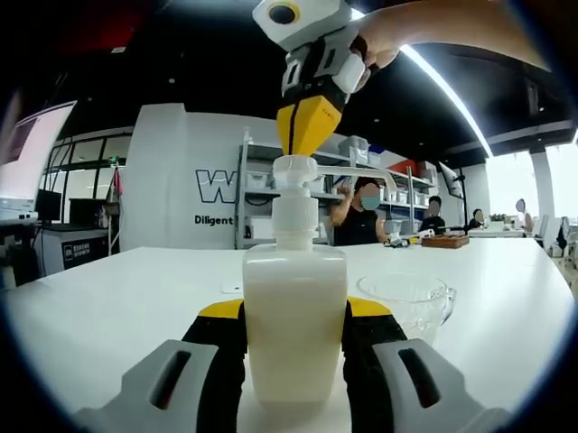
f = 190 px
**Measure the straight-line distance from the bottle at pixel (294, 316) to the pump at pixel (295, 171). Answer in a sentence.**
A straight line from the bottle at pixel (294, 316) to the pump at pixel (295, 171) would be 0.08 metres long.

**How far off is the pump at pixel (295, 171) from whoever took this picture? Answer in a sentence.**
Looking through the camera, the pump at pixel (295, 171) is about 0.11 metres away.

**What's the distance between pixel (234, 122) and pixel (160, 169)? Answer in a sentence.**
The distance from pixel (234, 122) to pixel (160, 169) is 1.29 metres.

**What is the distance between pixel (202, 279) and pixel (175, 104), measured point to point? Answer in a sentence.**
The distance separating pixel (202, 279) and pixel (175, 104) is roughly 2.98 metres.

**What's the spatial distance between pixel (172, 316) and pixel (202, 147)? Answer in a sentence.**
The distance from pixel (172, 316) to pixel (202, 147) is 2.69 metres.

